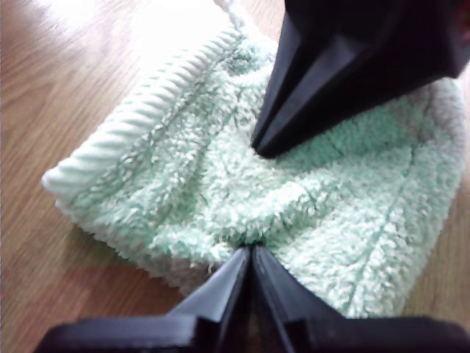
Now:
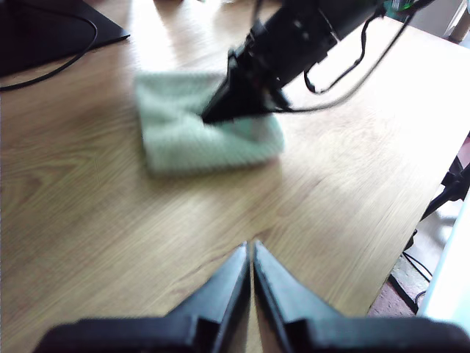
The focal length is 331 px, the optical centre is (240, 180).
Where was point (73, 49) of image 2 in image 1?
out of view
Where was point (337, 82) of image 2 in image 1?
out of view
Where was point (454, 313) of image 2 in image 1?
out of view
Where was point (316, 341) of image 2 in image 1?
on the gripper
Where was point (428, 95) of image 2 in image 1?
out of view
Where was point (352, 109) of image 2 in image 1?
out of view
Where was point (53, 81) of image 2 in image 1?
out of view
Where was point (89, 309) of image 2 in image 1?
out of view
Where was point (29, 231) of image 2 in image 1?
out of view
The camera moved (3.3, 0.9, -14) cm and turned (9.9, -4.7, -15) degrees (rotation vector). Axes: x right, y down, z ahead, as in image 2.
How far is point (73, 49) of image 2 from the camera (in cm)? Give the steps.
Same point in image 1: out of view, so can't triangulate
Estimated depth ~ 42.3 cm
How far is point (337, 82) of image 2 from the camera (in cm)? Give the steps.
Same point in image 1: out of view, so can't triangulate
Estimated depth ~ 45.3 cm
